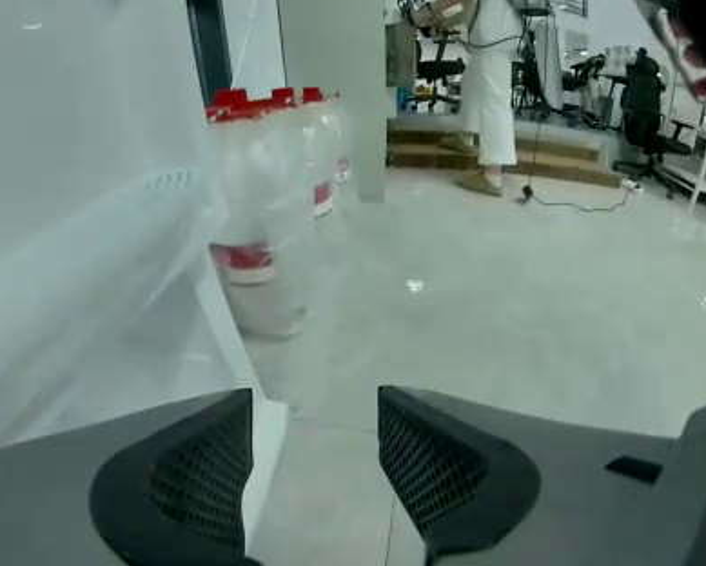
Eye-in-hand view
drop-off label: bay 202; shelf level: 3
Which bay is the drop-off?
Bay 202.
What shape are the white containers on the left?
They are roughly cylindrical.
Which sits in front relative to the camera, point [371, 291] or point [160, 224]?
Point [160, 224] is the nearer one.
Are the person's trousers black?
No, they're white.
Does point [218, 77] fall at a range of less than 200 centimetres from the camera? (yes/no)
Yes.
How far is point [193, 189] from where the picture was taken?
Maybe 17.5 centimetres.
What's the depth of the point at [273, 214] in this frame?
Approximately 45.6 centimetres.
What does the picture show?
A gripper's two dark jaws are over a pale, shiny floor, with white containers with red tops on the left and a person in white trousers near office chairs in the background.
